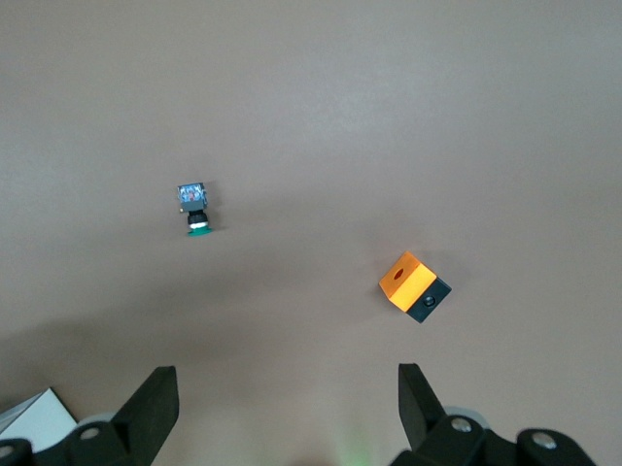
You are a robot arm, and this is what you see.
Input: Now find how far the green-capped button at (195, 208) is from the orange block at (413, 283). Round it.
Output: 13 inches
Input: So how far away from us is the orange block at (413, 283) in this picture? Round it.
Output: 22 inches
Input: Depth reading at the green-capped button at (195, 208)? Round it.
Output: 22 inches
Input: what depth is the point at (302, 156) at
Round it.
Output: 23 inches
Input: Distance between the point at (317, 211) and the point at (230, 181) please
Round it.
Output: 6 inches
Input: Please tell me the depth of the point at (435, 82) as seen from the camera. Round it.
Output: 22 inches
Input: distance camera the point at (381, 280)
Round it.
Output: 25 inches
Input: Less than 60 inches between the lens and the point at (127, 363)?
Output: yes
